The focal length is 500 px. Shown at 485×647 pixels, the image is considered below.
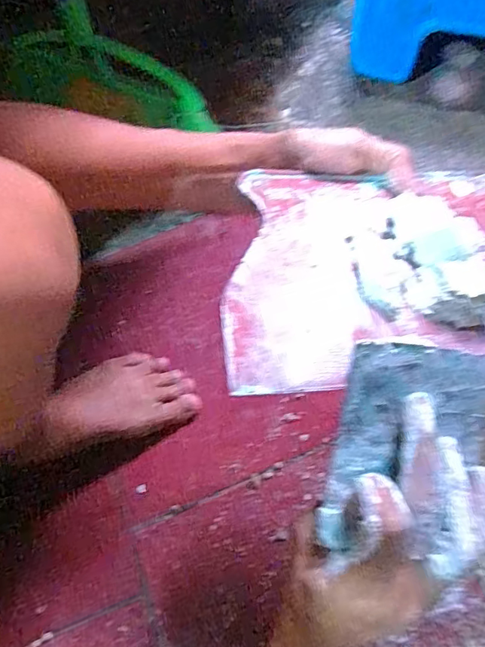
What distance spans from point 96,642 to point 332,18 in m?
0.769

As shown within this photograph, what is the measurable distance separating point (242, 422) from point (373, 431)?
0.310 meters

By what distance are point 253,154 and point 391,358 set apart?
0.164 meters

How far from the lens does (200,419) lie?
54.6 cm

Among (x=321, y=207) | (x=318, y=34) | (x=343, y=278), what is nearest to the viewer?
(x=343, y=278)

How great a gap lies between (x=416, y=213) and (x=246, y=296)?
4.37 inches

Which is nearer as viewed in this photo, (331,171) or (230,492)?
(331,171)

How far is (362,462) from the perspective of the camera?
0.804 ft

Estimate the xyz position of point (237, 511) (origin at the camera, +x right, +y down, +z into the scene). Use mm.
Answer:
(-3, 187, 525)

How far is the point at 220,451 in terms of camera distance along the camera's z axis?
540mm

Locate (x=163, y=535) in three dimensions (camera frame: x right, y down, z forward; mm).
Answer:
(-78, 213, 536)

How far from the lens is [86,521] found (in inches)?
21.40

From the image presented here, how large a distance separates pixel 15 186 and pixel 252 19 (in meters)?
0.551

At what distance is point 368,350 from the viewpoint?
231 mm

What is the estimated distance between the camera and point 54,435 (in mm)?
521

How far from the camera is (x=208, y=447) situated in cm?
54.2

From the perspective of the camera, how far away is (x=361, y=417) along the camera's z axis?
0.240 m

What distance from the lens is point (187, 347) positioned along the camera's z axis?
1.867ft

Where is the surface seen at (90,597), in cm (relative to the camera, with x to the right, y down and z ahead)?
(-14.7, 26.9, 53.4)

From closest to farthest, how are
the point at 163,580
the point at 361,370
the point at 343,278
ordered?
the point at 361,370
the point at 343,278
the point at 163,580

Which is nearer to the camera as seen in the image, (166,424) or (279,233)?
(279,233)

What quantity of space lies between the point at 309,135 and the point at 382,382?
0.158m

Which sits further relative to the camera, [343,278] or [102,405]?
[102,405]
